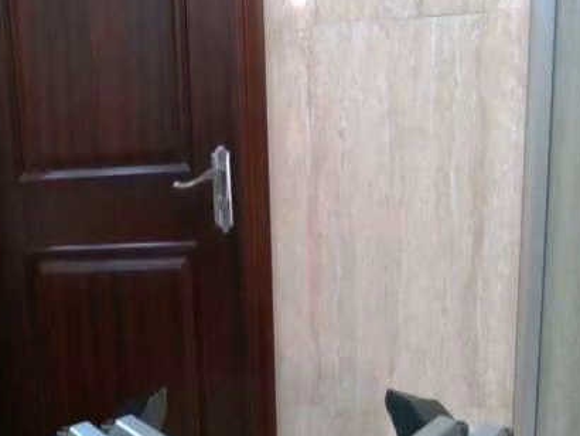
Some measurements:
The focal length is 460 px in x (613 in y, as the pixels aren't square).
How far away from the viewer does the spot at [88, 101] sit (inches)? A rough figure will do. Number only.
41
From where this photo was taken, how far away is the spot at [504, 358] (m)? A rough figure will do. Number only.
0.95
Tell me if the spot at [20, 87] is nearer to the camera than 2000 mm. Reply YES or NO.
YES.
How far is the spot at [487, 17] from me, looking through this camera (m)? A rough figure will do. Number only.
0.90
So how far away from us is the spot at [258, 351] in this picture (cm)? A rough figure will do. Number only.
95
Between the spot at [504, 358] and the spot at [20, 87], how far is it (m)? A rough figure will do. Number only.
1.15
